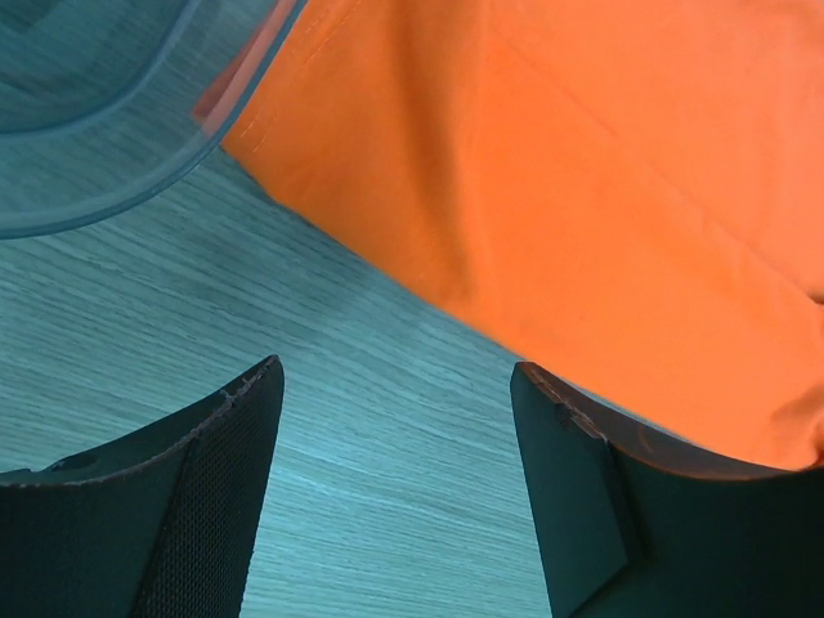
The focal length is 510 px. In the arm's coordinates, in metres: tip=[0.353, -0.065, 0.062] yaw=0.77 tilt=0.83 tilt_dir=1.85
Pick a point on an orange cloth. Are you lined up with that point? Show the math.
Orange cloth: pixel (585, 174)
Where the gripper would land if lowered vertically: (343, 339)
Offset right in the image ≈ 0.115 m
Offset up in the image ≈ 0.065 m
Image right, in the arm's axes = (cos(yaw), sin(yaw)) = (cos(0.77), sin(0.77)) = (0.718, 0.696)
Image up, in the arm's axes = (-sin(yaw), cos(yaw)) = (-0.696, 0.718)
Move = offset right × image right + offset up × image up = 0.115 × (0.718, 0.696) + 0.065 × (-0.696, 0.718) = (0.037, 0.127) m
Target = tip + move = (0.353, -0.065) + (0.037, 0.127) = (0.390, 0.062) m
Distance to move = √(0.037² + 0.127²) = 0.132 m
Lined up (within 0.02 m)? 0.132 ≥ 0.02, so no
